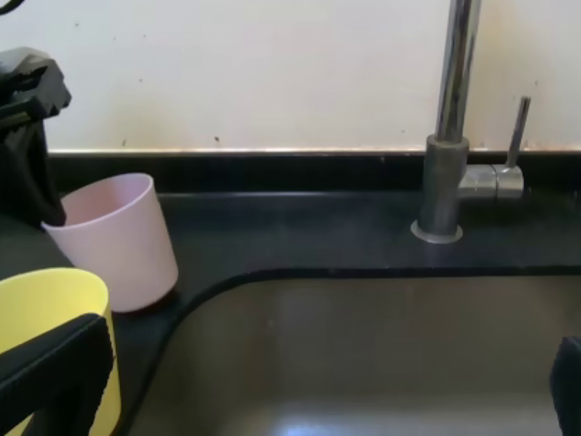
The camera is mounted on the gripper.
Which way does the faucet slide in the picture if it's pulled toward the pink cup, right or left?
left
Sweeping a vertical line from the image's left edge toward its right, would it reach the faucet before the pink cup?
no
If the robot turns its camera a little to the right, does the steel sink at column 446, row 339 move toward the middle of the view?
yes
If this photo were printed as a transparency, would the steel sink at column 446, row 339 appear on the right or left when viewed face-down?
left
